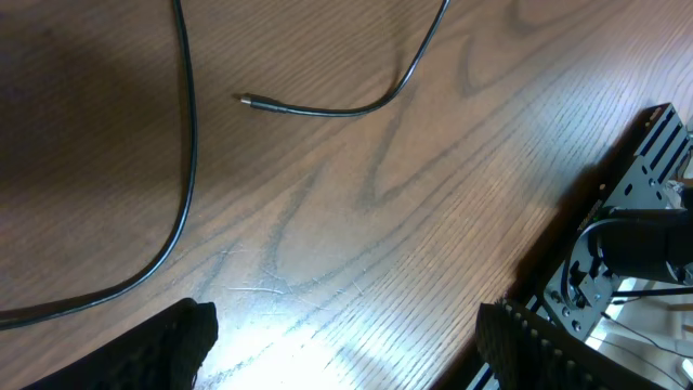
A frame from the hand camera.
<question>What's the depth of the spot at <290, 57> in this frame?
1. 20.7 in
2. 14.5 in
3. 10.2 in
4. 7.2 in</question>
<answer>3</answer>
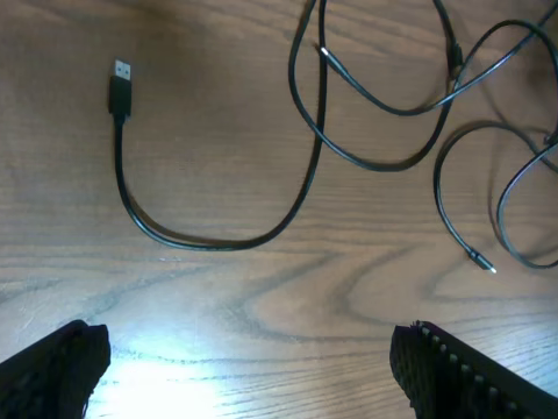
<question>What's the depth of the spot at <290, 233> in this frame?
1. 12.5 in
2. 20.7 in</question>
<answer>1</answer>
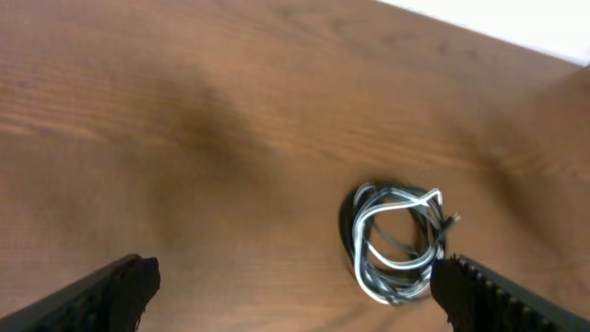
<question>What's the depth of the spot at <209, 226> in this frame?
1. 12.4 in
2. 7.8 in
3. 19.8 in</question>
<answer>1</answer>
